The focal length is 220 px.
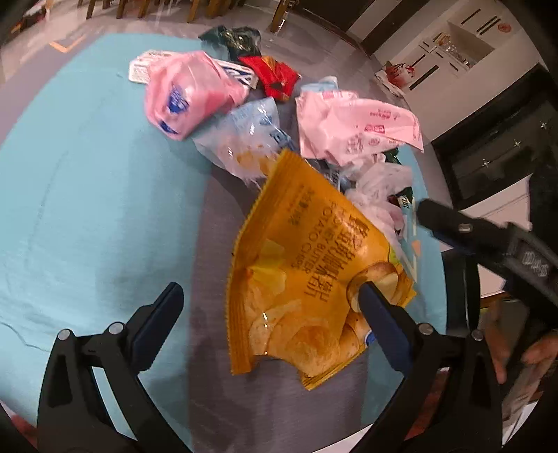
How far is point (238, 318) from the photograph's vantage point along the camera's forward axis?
119mm

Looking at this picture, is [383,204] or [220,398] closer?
[220,398]

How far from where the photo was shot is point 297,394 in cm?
13.2

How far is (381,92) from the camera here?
1.584 metres

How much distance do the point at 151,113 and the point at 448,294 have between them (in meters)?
0.496

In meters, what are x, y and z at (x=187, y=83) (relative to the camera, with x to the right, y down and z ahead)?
(-0.057, -0.097, 0.115)

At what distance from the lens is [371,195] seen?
168 mm

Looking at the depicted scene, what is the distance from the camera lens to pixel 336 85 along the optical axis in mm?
204

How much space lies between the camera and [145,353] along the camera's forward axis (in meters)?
0.062

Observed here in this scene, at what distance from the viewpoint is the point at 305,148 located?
0.160 meters

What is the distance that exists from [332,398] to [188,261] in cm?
17.4

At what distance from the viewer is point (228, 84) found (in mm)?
137

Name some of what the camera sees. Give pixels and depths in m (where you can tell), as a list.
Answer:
- yellow chip bag (307, 278)
- clear bag (243, 139)
- red wrapper (272, 73): 0.184 m

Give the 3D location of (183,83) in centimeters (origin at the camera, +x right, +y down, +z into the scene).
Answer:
(-5.9, -9.7, 11.4)

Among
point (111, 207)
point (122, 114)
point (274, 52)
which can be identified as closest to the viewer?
point (111, 207)

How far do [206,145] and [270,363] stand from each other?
0.172 m

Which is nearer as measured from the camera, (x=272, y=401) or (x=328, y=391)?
(x=272, y=401)

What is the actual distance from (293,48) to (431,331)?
1603 millimetres
